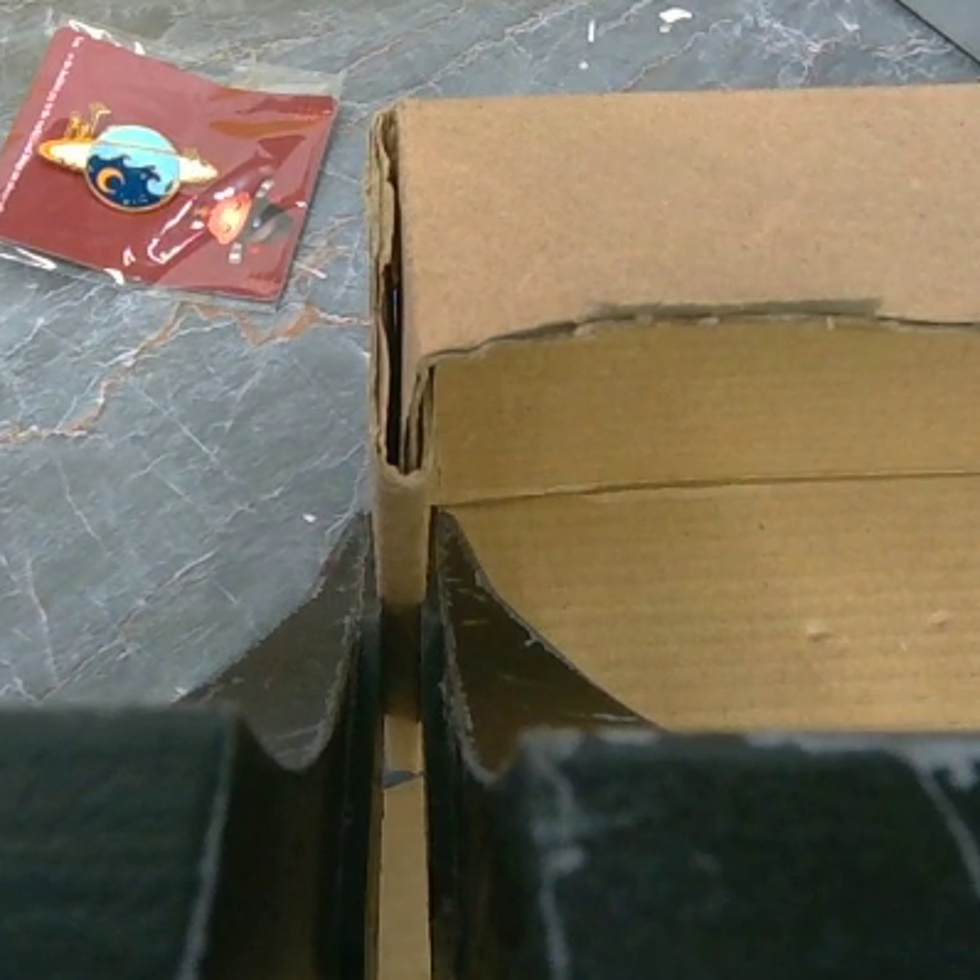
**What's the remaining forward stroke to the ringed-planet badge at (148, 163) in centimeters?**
10.5 cm

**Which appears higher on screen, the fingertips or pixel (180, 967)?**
the fingertips

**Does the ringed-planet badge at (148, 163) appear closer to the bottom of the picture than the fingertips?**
no

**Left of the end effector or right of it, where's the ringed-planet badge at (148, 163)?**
left

